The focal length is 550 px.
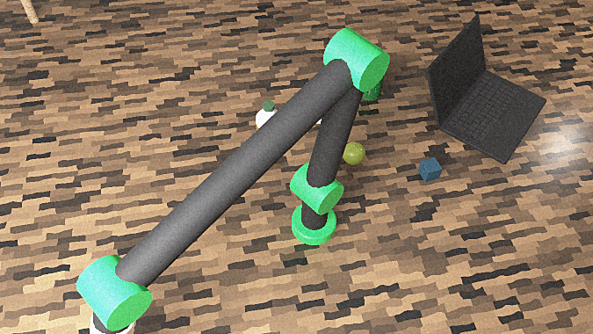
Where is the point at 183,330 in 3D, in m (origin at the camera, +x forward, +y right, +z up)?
(1.215, -0.244, -0.354)

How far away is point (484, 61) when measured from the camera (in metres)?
1.71

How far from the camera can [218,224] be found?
4.514ft

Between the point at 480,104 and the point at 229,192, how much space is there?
993mm

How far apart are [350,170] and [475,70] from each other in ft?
1.80

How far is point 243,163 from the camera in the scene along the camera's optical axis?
3.086ft

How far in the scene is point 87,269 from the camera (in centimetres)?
91.8

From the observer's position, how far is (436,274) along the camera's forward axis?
4.272ft

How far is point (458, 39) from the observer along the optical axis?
1.55m

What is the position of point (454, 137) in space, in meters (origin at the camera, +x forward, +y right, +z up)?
(1.559, 0.459, 0.085)

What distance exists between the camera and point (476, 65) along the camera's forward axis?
5.473 ft

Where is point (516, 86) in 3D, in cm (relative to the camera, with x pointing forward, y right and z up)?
(168.2, 69.5, 25.4)

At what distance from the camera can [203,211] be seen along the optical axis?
0.93 m

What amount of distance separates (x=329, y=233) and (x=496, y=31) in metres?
1.04

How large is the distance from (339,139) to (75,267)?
2.261ft

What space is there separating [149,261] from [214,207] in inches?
5.27

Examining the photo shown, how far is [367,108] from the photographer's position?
1625 mm

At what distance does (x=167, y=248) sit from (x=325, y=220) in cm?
48.7
